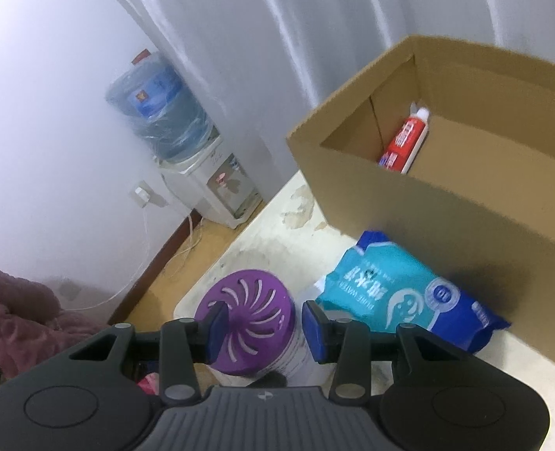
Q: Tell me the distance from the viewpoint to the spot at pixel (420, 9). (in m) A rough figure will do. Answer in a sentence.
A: As far as I can tell, the spot at pixel (420, 9) is 0.33 m from the camera.
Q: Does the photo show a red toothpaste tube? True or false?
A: True.
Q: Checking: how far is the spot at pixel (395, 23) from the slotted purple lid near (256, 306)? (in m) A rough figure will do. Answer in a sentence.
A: The distance separating the spot at pixel (395, 23) and the slotted purple lid near (256, 306) is roughly 0.49 m.
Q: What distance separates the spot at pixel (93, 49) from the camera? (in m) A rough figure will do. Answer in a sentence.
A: The estimated depth of the spot at pixel (93, 49) from the camera is 0.73 m.
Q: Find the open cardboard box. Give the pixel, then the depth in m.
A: (424, 213), 0.16 m
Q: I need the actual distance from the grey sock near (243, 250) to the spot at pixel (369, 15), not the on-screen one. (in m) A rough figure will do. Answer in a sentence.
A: I can't answer that: there isn't a grey sock in the photo.
